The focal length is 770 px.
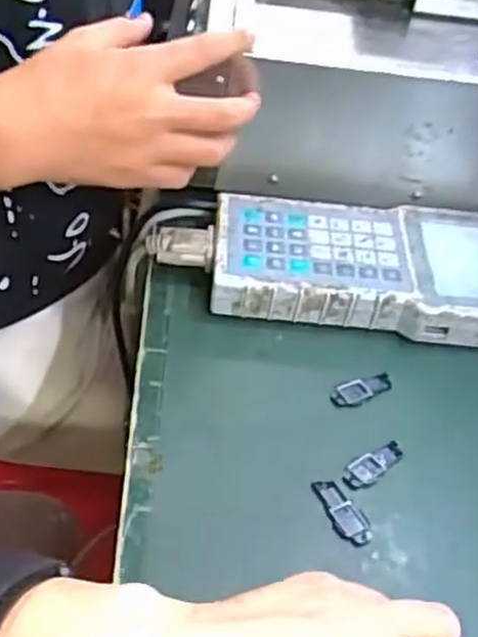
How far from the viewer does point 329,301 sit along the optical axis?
0.47 meters

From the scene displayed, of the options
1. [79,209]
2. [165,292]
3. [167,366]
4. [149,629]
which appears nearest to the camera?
[149,629]

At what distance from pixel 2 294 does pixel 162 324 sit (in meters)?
0.20

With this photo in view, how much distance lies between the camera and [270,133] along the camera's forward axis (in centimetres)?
52.5

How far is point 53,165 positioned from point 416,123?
0.23 meters

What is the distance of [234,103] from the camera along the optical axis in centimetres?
46.2

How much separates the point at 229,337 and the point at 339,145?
15.5 cm

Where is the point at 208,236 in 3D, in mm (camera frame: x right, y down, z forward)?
(-20, -52, 498)

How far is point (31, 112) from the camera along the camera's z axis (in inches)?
16.76

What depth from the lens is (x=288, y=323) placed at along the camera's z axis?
1.584ft

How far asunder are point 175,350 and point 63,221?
7.44 inches

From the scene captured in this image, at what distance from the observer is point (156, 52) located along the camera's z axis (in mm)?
446

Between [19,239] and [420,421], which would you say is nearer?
[420,421]

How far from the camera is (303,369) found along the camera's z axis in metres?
0.46

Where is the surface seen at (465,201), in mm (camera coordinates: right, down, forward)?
(156, -79, 550)

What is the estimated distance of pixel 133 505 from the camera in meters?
0.38

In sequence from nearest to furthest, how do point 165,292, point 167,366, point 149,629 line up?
point 149,629
point 167,366
point 165,292

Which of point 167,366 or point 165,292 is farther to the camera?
point 165,292

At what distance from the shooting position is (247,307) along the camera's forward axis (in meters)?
0.48

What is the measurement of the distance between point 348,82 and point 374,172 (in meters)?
0.07

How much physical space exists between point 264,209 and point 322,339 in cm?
10.2

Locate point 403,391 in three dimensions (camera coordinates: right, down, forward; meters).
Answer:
(0.098, 0.043, 0.459)

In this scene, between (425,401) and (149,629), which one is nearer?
(149,629)
